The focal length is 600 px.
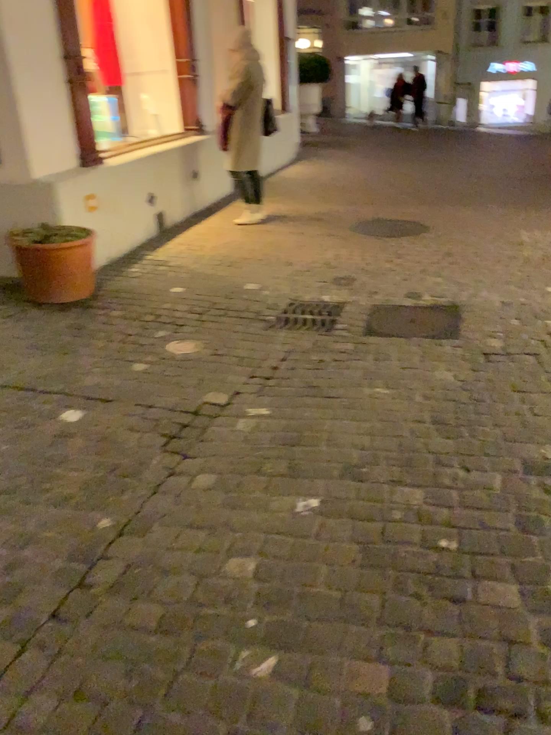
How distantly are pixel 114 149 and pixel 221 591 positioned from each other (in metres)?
3.93

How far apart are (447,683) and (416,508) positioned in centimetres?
63

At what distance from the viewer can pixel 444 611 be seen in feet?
5.06

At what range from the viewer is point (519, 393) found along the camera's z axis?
264 cm

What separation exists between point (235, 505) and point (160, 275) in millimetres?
2667

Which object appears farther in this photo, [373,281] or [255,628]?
[373,281]

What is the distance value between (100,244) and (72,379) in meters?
1.77

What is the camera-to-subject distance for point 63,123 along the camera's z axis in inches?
169

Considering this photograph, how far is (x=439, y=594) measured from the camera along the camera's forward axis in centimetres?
159

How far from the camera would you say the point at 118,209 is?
15.0 ft

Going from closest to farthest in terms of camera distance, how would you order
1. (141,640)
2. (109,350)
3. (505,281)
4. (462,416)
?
(141,640)
(462,416)
(109,350)
(505,281)

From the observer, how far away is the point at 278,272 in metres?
4.37

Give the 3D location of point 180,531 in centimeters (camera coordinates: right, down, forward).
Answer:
(-30, 54, 191)

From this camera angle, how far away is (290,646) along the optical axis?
1.48 m

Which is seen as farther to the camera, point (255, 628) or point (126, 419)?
point (126, 419)

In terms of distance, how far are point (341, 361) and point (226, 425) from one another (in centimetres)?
78

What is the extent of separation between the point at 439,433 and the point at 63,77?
351 centimetres

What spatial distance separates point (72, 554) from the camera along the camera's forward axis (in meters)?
1.83

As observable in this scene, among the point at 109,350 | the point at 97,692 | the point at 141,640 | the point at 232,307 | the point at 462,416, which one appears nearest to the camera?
the point at 97,692

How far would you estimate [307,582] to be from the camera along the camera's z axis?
5.47 feet

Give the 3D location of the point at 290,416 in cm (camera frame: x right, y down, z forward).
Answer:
(7, 24, 255)

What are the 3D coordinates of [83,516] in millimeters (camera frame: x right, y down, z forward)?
(-628, 517, 1986)

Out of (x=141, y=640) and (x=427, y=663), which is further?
(x=141, y=640)
